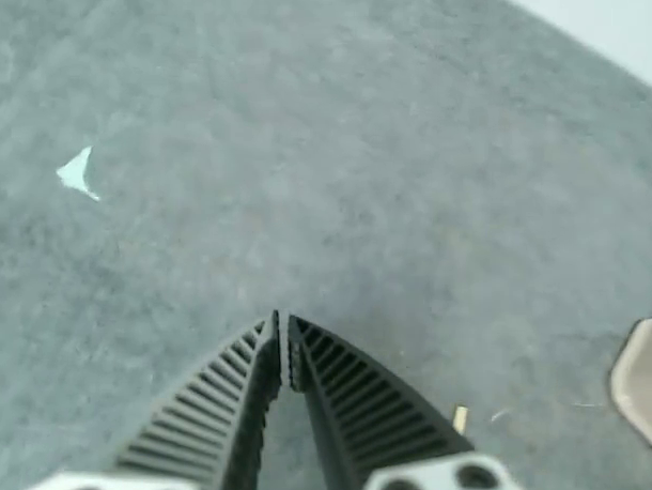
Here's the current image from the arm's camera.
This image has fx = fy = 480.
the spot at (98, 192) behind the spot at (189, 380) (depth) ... 12.4 cm.
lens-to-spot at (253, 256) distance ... 23.6 cm.
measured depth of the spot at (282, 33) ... 29.6 cm.
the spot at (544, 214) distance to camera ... 30.9 cm.
